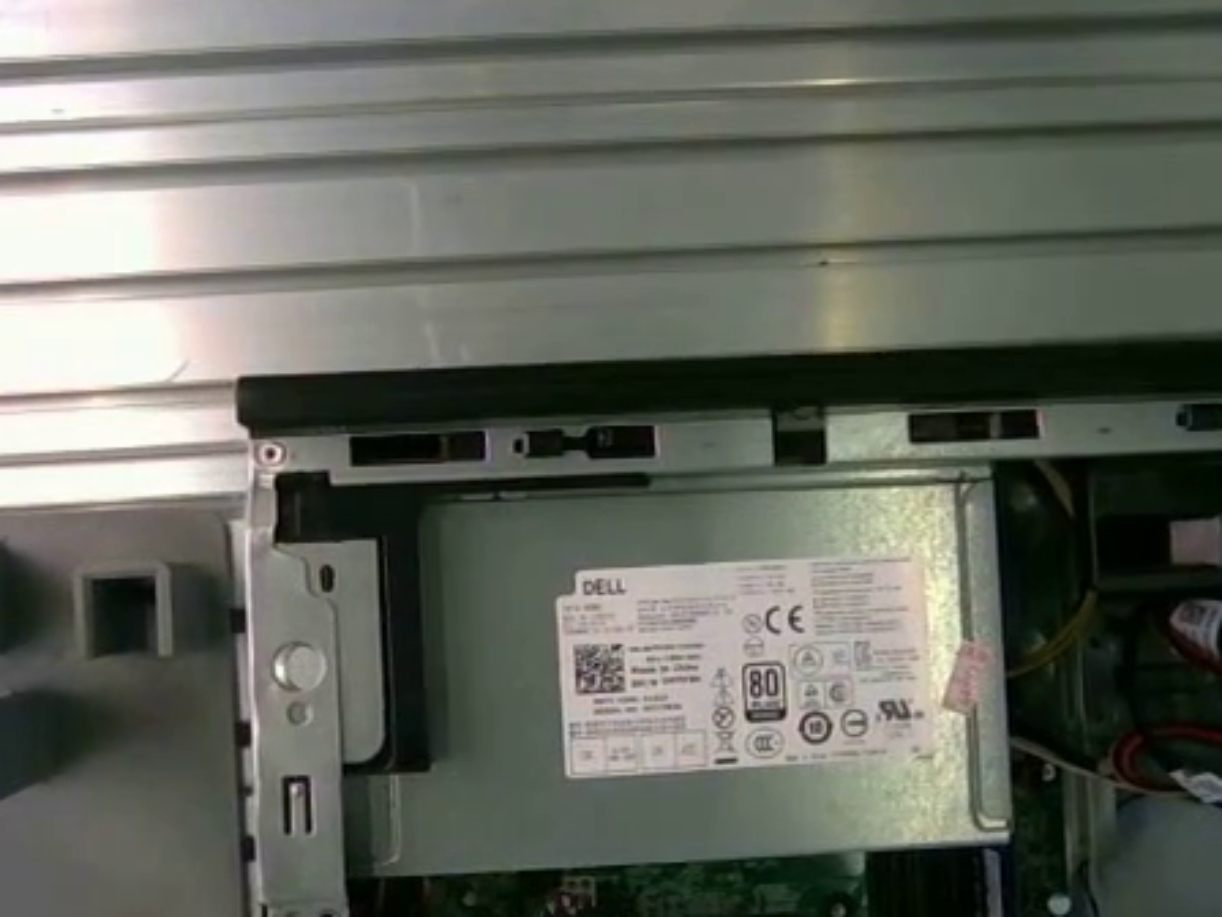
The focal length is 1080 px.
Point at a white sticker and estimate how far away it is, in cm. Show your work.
Location: (721, 664)
Edges: (559, 675), (924, 656)
Size in the image = √((924 - 559)² + (675 - 656)²) = 365 px
Real size ≈ 7.6 cm
Depth = focal length × real size / size in the image = 1080 × 7.6 / 365 = 22.5 cm
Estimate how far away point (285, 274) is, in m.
0.382
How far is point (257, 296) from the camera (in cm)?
38.1
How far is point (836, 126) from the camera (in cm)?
38.8
